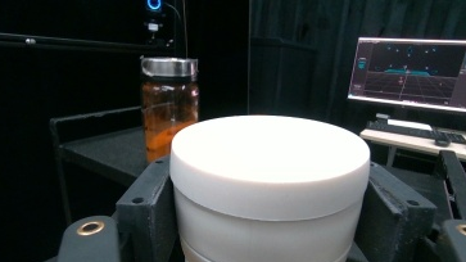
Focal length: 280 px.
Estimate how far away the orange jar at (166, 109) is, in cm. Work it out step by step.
Real size ~ 5.5 cm
Edge pixels: (141, 110), (198, 108)
Apparent size = sqrt((198 - 141)**2 + (110 - 108)**2) = 57 px
Distance from the camera = focal length * real size / apparent size = 280 * 5.5 / 57 = 27.0 cm
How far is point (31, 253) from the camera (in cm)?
105.3
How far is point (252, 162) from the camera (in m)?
0.068
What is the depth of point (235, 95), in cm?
129.5
